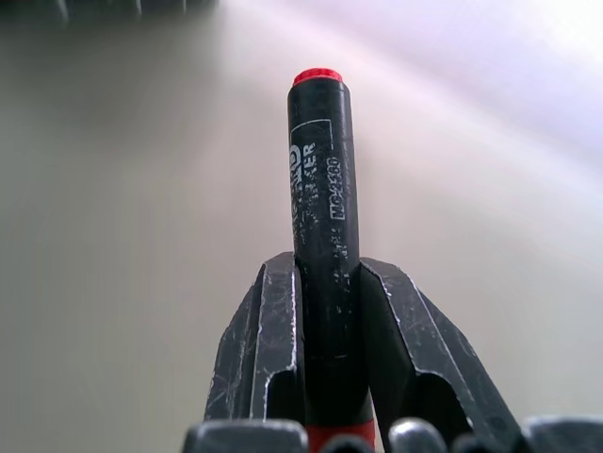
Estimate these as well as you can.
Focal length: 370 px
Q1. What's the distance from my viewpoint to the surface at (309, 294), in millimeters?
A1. approximately 82 mm

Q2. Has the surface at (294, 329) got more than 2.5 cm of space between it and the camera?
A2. yep

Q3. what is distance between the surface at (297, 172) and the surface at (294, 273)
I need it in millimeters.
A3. approximately 27 mm

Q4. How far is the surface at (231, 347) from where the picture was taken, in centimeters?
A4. approximately 6.0 cm

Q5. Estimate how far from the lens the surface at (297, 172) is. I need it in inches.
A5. approximately 3.7 in

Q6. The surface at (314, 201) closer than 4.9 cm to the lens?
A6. nope

